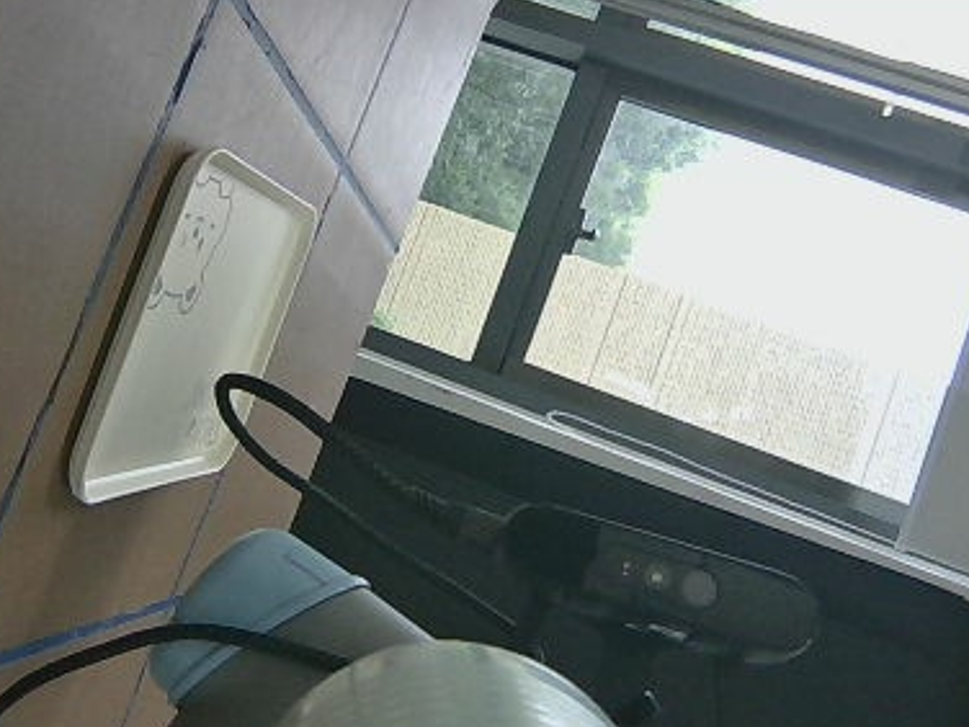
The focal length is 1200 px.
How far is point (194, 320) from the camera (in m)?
0.79
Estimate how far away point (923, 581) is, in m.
2.02
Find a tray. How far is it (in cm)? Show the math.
Position in the image: (228, 251)
Endpoints: (136, 491), (257, 173)
Apparent span = √((257 - 136)² + (491 - 173)²) = 340 px
Actual span ≈ 22.3 cm
Distance from the camera = focal length · actual span / apparent span = 1200 · 22.3 / 340 = 78.7 cm
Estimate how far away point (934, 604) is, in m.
2.02
